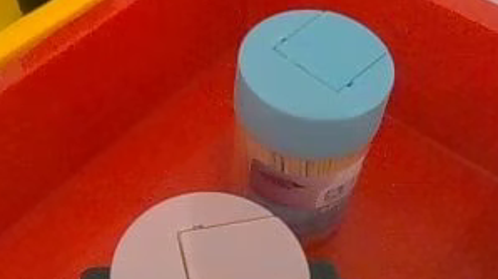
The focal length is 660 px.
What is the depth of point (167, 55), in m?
0.281
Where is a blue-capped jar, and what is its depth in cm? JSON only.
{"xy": [316, 76], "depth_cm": 20.2}
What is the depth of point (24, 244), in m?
0.256
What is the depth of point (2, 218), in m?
0.253
